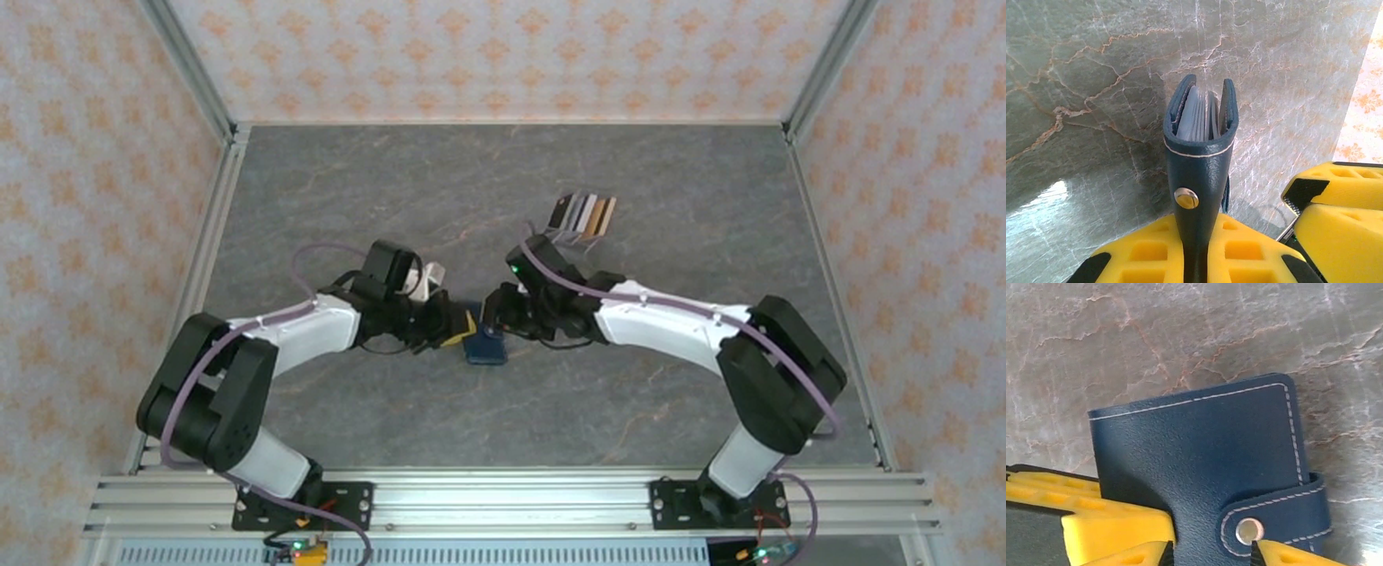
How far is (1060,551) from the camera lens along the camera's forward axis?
4.05 inches

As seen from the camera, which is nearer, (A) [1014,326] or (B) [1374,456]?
(B) [1374,456]

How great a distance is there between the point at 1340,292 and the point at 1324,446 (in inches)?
2.40

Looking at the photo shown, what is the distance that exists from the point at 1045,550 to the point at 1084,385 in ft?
0.499

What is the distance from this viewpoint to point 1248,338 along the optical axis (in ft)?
0.521

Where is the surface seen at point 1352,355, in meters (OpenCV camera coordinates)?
(0.061, -0.027, 0.132)

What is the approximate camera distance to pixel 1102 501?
0.123 m

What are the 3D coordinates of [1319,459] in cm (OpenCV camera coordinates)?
(5.3, 1.5, 14.5)

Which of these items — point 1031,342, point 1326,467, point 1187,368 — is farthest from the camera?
point 1031,342

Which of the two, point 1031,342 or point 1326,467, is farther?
point 1031,342

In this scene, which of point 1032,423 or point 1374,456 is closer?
point 1374,456

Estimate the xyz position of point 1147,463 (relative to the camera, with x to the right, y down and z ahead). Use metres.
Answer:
(-0.017, 0.014, 0.125)

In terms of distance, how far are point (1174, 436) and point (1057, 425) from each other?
17.2 cm

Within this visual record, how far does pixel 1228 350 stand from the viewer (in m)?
0.166

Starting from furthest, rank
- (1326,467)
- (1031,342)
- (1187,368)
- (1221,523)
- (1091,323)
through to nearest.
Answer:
(1031,342) → (1091,323) → (1187,368) → (1326,467) → (1221,523)

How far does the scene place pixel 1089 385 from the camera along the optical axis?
0.772ft

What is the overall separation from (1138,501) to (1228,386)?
0.052 meters

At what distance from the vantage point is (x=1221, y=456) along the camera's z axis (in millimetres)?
120

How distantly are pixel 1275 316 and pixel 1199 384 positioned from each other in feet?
0.167

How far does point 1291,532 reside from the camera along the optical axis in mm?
117

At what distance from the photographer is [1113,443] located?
12.7cm

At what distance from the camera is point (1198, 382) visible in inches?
7.07
